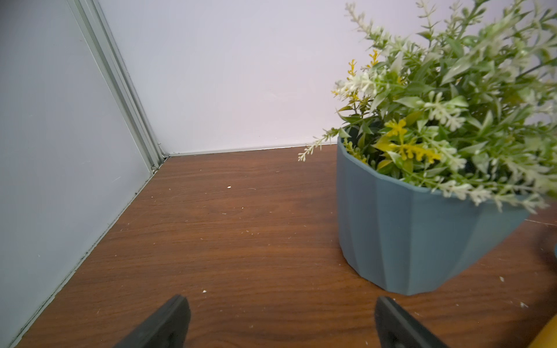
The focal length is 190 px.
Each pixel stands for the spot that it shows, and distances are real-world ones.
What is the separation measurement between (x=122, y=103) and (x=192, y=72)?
151mm

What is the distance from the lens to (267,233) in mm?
258

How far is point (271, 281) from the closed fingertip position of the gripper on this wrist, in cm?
11.8

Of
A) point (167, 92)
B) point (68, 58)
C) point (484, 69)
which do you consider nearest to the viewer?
point (484, 69)

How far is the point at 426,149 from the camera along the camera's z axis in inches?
4.38

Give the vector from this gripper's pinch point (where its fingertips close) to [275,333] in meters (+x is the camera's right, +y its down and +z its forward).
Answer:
(-0.003, 0.067, 0.073)

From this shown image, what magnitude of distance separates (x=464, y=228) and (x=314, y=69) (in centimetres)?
38.7

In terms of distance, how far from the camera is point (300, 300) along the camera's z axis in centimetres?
18.8

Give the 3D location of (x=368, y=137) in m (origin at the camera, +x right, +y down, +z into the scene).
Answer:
(0.067, -0.034, 0.145)

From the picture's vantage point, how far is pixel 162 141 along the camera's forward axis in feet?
1.562

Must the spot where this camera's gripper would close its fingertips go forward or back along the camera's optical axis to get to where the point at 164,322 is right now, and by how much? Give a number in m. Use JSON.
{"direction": "back", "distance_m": 0.021}

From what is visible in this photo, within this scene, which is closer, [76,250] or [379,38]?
[379,38]

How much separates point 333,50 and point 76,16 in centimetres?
44.4

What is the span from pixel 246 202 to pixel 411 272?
0.224 metres

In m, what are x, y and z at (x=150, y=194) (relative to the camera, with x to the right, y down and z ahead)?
(-0.230, 0.012, 0.351)

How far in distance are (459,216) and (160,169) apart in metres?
0.473

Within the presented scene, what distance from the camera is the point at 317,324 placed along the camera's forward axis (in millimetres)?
172

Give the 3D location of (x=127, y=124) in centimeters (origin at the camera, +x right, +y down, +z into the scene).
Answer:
(-31.2, -12.2, 40.4)

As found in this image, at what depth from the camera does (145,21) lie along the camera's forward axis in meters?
0.349

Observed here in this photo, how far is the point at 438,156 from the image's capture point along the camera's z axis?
4.27 inches

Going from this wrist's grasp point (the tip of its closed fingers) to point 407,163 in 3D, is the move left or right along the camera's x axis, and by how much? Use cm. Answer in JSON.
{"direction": "right", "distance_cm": 7.9}

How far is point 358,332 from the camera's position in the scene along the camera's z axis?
166 mm

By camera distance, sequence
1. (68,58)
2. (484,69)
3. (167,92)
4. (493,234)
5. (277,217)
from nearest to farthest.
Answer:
(484,69) < (493,234) < (277,217) < (68,58) < (167,92)

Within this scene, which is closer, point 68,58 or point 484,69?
point 484,69

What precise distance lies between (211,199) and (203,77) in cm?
24.8

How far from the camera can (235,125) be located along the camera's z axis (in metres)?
0.464

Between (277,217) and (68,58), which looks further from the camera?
(68,58)
